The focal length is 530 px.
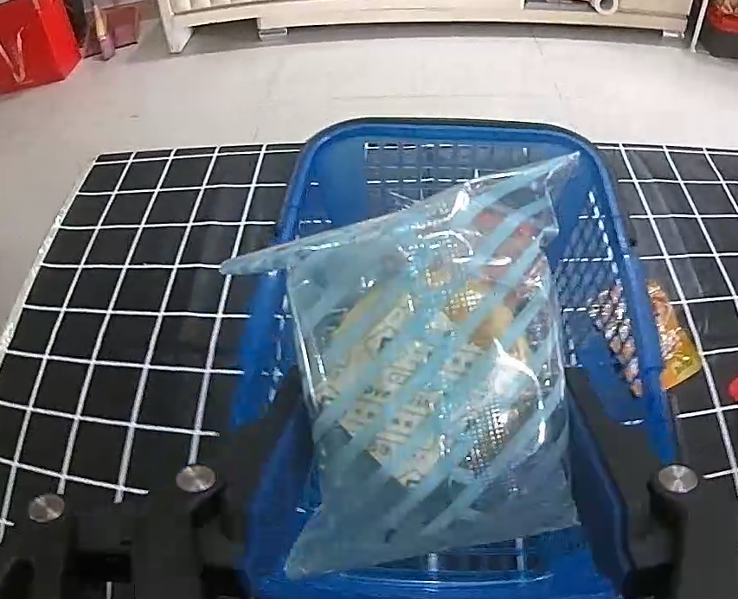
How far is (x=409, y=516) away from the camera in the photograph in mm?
94

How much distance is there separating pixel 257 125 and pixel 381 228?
50.42 inches

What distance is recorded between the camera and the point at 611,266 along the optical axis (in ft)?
0.81

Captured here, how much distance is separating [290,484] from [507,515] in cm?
4.1

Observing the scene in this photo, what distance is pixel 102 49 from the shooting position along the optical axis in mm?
1590

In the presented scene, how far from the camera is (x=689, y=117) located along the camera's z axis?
1.19 meters

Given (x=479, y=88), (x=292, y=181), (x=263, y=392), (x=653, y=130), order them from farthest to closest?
(x=479, y=88), (x=653, y=130), (x=292, y=181), (x=263, y=392)

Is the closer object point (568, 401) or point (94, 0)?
point (568, 401)

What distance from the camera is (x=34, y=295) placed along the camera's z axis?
41.9 cm

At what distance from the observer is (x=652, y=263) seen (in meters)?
0.39

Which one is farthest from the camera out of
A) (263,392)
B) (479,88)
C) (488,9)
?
(488,9)

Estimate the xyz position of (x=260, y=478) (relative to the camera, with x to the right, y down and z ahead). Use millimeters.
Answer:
(-18, 29, 82)

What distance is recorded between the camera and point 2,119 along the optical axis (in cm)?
147.5

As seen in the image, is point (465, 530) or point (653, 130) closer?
point (465, 530)

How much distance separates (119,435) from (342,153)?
0.816ft

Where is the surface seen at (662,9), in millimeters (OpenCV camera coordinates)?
(950, -939, 1350)

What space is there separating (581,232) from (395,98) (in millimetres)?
1109

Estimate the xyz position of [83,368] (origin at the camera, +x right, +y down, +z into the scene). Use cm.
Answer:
(-22.5, 5.9, 37.3)

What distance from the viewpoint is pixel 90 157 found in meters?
1.27

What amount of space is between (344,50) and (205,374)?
1346mm

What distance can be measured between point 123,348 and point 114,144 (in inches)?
44.87

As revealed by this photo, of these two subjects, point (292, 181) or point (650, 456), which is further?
point (292, 181)

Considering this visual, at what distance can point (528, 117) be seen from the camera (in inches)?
47.85
